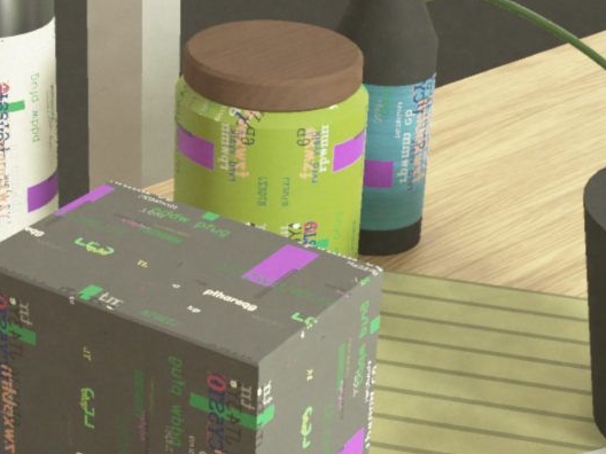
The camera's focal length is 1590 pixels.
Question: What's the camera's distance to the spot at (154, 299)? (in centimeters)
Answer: 44.2

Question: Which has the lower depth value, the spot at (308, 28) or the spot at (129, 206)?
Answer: spot at (129, 206)

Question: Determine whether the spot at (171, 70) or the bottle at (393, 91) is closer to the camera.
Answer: bottle at (393, 91)

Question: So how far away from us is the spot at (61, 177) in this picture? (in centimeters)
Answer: 293.8

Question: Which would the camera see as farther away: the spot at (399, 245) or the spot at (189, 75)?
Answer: spot at (399, 245)

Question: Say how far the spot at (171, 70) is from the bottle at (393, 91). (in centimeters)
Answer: 121.8

